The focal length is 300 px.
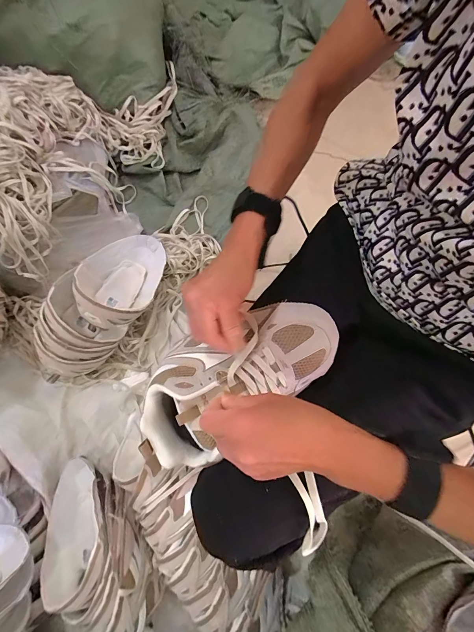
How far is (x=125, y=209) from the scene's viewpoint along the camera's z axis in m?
0.800

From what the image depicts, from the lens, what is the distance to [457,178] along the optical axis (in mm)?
223

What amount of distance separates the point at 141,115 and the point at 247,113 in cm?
28.5

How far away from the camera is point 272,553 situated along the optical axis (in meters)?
0.292

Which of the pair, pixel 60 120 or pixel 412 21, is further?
pixel 60 120

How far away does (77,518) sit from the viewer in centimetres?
59.7

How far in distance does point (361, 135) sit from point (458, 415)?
803 mm

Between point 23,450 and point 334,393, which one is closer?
point 334,393

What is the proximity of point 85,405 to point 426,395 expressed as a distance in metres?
0.674

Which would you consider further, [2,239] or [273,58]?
[273,58]

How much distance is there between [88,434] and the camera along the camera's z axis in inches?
27.18

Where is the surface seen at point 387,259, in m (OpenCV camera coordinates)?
(0.177, -0.066, 0.348)

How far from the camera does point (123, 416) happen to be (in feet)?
2.277

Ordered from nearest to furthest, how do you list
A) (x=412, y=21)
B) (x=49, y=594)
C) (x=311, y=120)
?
(x=412, y=21)
(x=311, y=120)
(x=49, y=594)

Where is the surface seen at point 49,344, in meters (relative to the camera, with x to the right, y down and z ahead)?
(-0.384, 0.059, 0.609)

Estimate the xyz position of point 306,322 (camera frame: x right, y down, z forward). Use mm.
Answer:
(79, 7, 338)

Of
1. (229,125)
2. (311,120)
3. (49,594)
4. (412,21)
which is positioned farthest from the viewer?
(229,125)

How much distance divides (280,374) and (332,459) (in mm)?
120

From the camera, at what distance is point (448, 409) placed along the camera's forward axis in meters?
0.323

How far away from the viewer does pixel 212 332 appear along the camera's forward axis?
0.281m

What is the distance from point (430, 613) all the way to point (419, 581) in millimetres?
29

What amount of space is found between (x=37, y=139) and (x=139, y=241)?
306 mm

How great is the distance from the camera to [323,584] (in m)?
0.404
